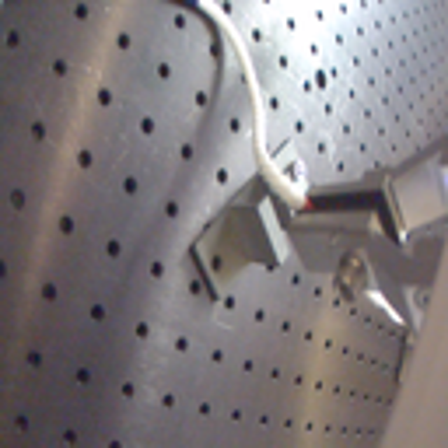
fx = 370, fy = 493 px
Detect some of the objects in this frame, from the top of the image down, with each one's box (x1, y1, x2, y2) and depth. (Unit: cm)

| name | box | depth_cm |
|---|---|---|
| metal bracket | [192, 140, 298, 298] | 19.7 |
| metal block | [231, 196, 287, 266] | 19.2 |

